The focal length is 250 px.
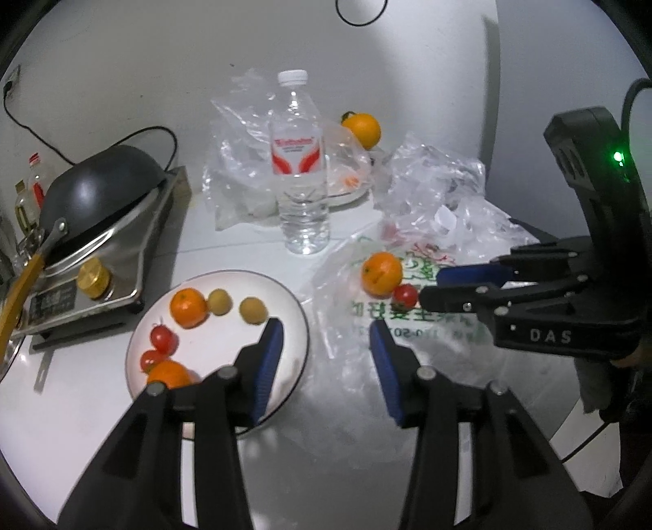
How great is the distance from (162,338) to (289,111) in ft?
0.854

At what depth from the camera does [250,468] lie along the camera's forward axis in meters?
0.130

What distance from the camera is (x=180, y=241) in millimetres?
373

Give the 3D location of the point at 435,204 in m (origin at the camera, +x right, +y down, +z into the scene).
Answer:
(0.143, -0.075, 0.294)

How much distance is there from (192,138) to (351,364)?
0.579m

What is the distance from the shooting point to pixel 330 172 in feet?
1.277

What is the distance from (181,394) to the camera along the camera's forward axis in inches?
2.69

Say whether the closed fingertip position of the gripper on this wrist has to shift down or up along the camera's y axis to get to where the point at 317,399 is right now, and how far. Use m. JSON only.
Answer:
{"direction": "down", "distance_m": 0.072}

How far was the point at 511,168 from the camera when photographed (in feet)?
1.568

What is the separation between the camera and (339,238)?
35.6 cm

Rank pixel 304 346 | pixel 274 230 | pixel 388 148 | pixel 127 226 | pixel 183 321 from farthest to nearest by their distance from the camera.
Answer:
pixel 388 148 > pixel 274 230 > pixel 127 226 > pixel 183 321 > pixel 304 346

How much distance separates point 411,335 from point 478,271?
95mm

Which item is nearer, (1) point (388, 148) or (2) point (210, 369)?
(2) point (210, 369)

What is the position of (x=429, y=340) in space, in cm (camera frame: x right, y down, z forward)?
(10.0, 7.3, 21.5)

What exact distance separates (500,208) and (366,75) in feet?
1.670

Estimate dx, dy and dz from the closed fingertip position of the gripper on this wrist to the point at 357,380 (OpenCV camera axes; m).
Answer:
(0.027, 0.061, 0.057)

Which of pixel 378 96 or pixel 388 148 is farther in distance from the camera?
pixel 388 148

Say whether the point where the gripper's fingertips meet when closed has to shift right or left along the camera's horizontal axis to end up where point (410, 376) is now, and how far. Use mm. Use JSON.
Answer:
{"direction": "right", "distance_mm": 30}

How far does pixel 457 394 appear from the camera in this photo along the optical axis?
6.8 cm

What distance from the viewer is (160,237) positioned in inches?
15.26

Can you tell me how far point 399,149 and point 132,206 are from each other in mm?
397

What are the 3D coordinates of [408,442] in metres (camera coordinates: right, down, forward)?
(0.062, 0.131, 0.141)

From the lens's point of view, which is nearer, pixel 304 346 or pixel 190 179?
pixel 304 346

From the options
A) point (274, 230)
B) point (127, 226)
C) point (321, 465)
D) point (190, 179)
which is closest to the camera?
point (321, 465)

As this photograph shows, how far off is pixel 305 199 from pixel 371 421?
236 millimetres

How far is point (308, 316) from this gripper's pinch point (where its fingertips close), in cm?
11.2

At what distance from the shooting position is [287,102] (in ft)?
0.744
